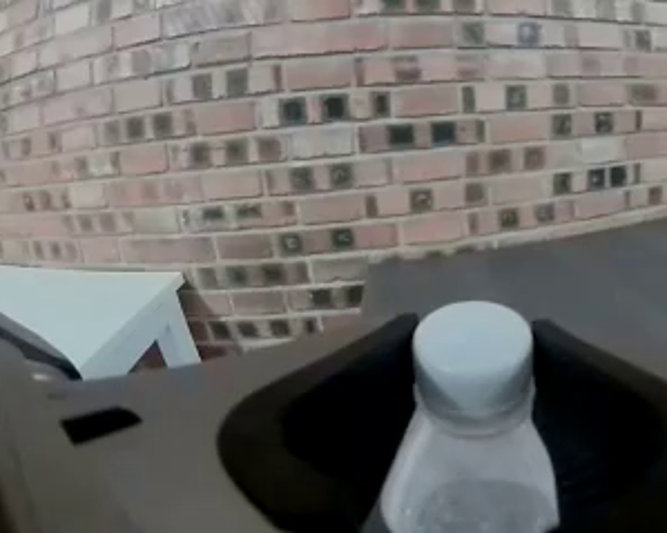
Q: In this picture, how far from the camera is the spot at (311, 119)? Round it. Answer in a sentence.
A: The spot at (311, 119) sits 57 cm from the camera.
Q: Camera distance of the spot at (549, 74)? Round it. Answer in a sentence.
A: In this image, the depth of the spot at (549, 74) is roughly 45 cm.
Q: If I drew a straight line from the spot at (175, 217) to the spot at (520, 43), how long would it be? Round it. Answer in a sentence.
A: The estimated distance from the spot at (520, 43) to the spot at (175, 217) is 74 cm.
